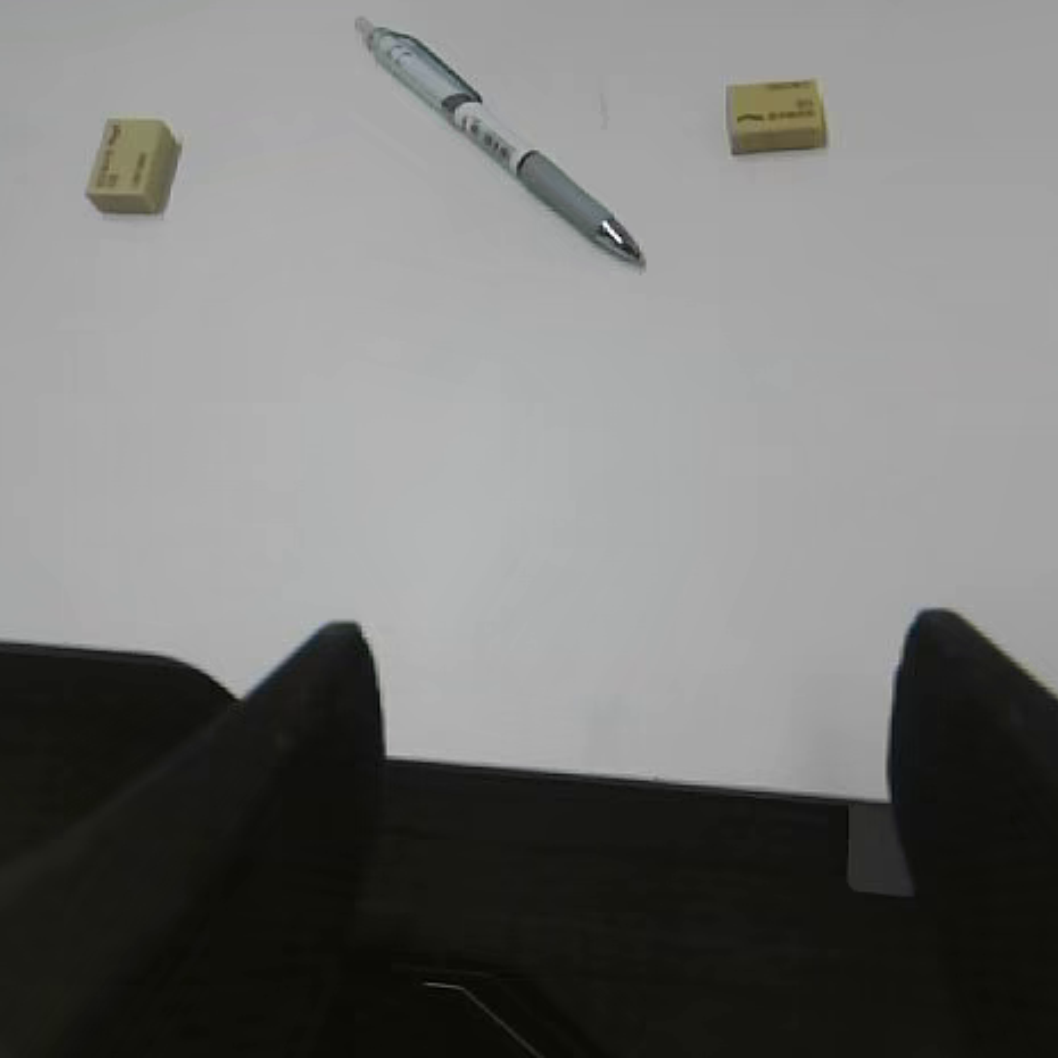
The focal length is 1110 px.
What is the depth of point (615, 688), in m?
0.323
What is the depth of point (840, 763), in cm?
31.3
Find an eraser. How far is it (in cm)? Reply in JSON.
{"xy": [133, 171], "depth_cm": 38.8}
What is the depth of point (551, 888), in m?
0.973
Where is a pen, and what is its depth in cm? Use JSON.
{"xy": [410, 62], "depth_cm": 40.6}
